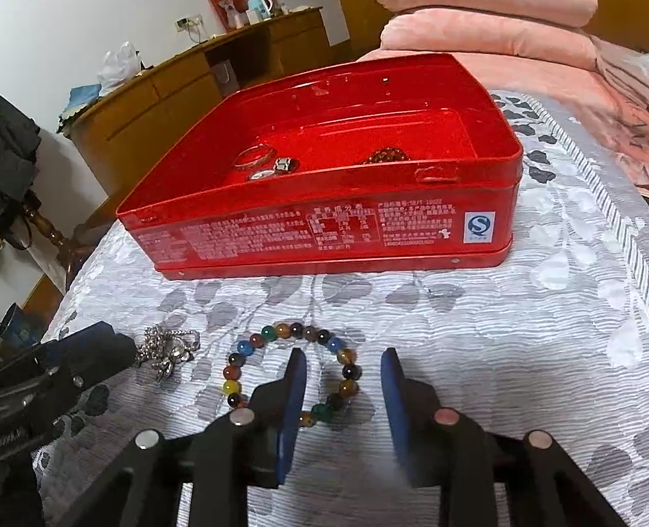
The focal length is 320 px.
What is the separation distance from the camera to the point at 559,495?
0.134ft

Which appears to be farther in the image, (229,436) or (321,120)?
(321,120)

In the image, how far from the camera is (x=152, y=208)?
16.4 cm

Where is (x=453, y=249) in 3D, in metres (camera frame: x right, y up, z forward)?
(0.065, 0.008, 0.150)

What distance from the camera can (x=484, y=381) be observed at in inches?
4.56

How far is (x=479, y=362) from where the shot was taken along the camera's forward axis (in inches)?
4.82

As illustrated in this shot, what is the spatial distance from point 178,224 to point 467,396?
175 millimetres

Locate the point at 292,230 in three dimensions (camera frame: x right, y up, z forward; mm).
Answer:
(-16, 17, 160)

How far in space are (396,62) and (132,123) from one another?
1.487 metres

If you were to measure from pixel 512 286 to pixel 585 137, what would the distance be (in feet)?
0.731

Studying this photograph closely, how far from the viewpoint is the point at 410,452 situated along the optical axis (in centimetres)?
6.4

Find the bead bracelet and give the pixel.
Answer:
(249, 346)

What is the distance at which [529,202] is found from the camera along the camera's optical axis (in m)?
0.176

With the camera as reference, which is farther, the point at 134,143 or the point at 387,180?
the point at 134,143

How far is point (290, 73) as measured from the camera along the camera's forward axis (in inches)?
80.34

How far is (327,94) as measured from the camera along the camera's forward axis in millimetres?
309

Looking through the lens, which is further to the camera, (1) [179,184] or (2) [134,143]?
(2) [134,143]

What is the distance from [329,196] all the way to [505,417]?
0.402 ft
